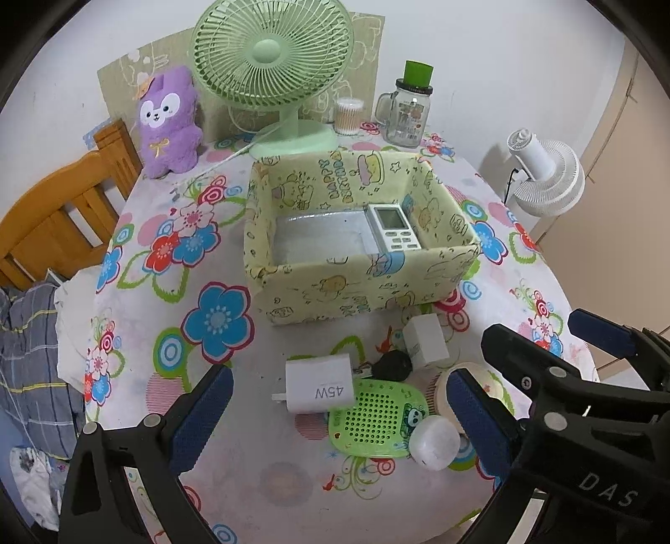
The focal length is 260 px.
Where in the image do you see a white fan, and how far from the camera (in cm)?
(543, 175), 52.3 cm

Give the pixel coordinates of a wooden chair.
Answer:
(55, 217)

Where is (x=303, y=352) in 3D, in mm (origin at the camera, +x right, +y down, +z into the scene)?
(-34, 58, 245)

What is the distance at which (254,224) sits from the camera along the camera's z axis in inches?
7.90

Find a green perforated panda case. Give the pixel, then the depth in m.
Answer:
(376, 418), 0.209 m

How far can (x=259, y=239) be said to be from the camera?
0.20 m

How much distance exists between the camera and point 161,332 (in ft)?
0.79

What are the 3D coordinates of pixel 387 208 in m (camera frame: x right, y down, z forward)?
(0.063, -0.108, 0.313)

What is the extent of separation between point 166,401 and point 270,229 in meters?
0.22

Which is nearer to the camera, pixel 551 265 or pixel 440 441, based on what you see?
pixel 440 441

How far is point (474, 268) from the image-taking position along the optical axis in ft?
1.01

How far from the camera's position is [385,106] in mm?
410

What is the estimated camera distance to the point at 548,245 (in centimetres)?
102.6

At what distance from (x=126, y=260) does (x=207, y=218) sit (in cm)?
14.8

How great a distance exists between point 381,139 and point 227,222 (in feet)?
1.20

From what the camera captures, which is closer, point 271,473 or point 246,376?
point 271,473

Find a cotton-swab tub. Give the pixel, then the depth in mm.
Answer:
[347, 115], 431 mm

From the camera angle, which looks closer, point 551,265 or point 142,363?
point 142,363

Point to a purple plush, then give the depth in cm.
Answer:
(169, 121), 30.7 cm

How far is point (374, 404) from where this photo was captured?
21.5 cm

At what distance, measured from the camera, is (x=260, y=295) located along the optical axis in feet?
0.62

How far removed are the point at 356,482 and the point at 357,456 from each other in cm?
2.7

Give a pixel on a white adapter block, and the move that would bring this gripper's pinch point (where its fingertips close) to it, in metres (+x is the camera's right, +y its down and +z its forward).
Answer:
[424, 339], offset (0.078, 0.007, 0.090)
